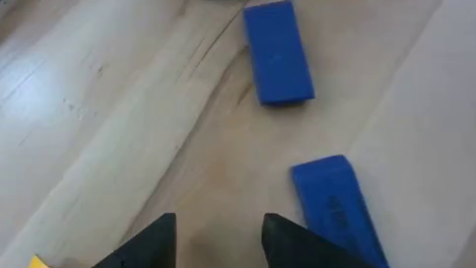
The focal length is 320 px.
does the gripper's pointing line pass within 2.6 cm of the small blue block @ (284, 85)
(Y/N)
N
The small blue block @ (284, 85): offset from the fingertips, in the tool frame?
right 2.4 cm, up 4.5 cm and forward 2.5 cm
